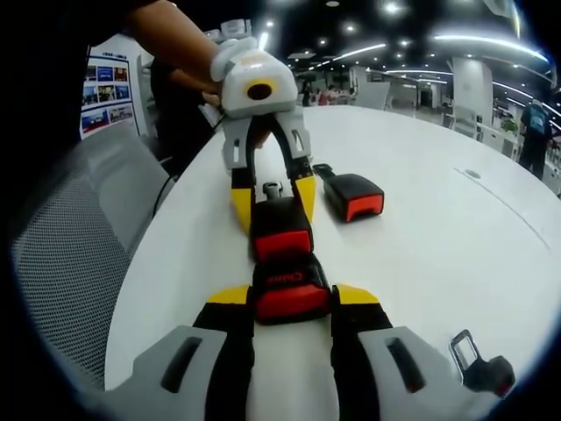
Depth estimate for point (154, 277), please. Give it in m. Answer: 0.155 metres
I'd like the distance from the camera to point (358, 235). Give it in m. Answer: 0.186 metres
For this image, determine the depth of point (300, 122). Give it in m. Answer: 0.186 metres
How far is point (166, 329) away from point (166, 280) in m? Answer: 0.059 metres
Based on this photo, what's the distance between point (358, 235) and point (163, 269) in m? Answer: 0.219 metres
